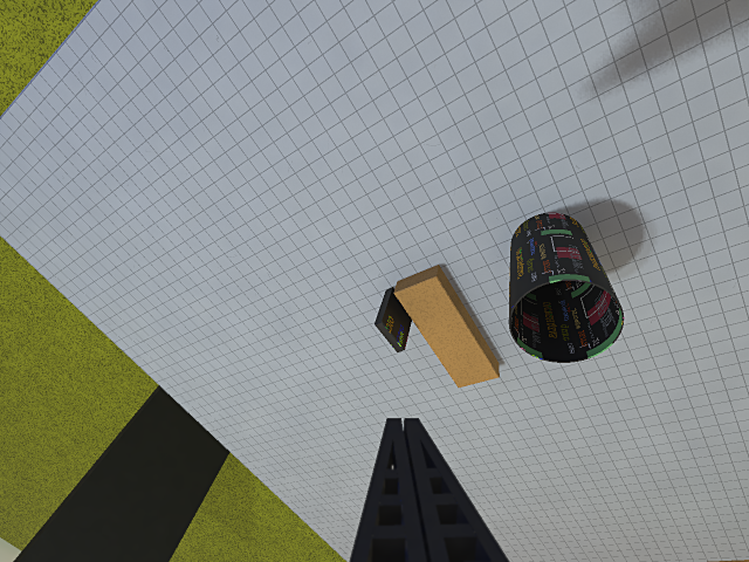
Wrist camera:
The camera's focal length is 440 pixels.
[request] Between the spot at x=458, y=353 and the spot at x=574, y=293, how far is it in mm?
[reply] 115
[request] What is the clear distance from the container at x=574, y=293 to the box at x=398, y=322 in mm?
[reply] 100
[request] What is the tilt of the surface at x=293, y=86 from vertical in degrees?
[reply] 90
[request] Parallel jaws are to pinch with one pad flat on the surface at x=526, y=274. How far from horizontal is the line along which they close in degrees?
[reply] 2
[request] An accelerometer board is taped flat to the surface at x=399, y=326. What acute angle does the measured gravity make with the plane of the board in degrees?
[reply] 0
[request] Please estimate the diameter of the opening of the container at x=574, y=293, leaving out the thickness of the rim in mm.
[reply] 61
